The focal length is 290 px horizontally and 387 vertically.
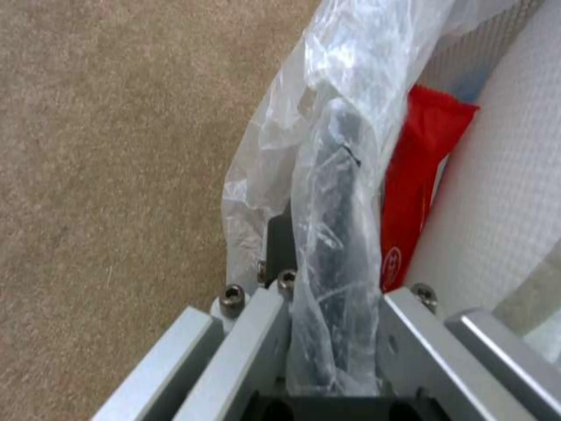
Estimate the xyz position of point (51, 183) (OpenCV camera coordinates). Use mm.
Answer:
(-229, -22, 284)

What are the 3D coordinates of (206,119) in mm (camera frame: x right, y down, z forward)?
(-96, -90, 369)

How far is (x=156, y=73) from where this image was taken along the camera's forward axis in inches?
14.31

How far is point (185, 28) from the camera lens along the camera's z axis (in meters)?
0.40

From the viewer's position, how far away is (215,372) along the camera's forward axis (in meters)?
0.07

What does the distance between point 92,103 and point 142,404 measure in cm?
34.3

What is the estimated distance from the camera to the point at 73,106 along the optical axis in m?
0.31

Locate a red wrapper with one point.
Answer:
[421,176]

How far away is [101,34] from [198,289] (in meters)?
0.27

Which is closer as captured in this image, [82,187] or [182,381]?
[182,381]

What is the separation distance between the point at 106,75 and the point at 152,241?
16.6 centimetres

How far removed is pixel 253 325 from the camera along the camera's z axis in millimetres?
81

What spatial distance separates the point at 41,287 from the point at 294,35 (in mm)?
424

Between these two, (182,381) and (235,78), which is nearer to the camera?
(182,381)

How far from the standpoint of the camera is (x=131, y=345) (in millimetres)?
268

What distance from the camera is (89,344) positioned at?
25.7 cm

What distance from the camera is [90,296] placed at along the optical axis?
0.879 feet

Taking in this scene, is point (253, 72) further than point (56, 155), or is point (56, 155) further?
point (253, 72)
